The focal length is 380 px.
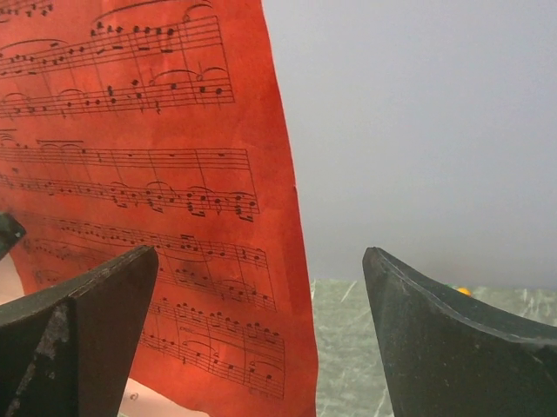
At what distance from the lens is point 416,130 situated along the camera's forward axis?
0.596 meters

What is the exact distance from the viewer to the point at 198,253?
0.139m

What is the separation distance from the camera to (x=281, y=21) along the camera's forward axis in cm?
57.2

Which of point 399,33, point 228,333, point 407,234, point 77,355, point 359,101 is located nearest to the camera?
point 77,355

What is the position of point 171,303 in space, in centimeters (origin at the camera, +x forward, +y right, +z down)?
(15.6, -4.5, 4.0)

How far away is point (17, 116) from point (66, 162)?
26 mm

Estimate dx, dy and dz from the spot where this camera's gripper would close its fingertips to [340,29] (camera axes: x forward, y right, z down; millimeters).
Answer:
(400, 99, -279)

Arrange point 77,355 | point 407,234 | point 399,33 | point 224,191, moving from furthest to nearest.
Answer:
1. point 407,234
2. point 399,33
3. point 224,191
4. point 77,355

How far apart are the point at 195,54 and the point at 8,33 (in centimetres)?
7.5

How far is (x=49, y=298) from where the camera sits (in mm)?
88

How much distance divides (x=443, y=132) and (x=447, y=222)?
0.173m

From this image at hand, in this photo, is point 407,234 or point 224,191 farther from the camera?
point 407,234

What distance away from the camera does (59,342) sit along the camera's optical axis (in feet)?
0.270

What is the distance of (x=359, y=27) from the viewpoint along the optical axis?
0.538m

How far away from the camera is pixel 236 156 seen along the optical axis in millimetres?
119

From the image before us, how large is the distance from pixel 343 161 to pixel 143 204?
1.852 ft

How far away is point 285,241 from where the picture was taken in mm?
124

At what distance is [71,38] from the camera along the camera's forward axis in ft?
0.397

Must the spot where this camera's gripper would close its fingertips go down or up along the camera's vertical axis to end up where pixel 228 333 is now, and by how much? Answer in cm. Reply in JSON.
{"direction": "down", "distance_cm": 3.2}

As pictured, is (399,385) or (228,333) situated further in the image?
(228,333)

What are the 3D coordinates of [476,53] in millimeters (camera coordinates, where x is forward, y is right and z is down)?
(504, 265, -208)

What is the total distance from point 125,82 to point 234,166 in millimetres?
45

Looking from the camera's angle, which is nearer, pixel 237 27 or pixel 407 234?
pixel 237 27

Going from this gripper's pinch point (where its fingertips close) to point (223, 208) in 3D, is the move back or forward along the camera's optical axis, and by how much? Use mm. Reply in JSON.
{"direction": "back", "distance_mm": 22}

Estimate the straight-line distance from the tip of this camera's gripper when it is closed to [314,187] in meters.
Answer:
0.586

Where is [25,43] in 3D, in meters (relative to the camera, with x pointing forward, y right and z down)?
(0.128, -0.088, -0.057)

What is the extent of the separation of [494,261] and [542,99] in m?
0.303
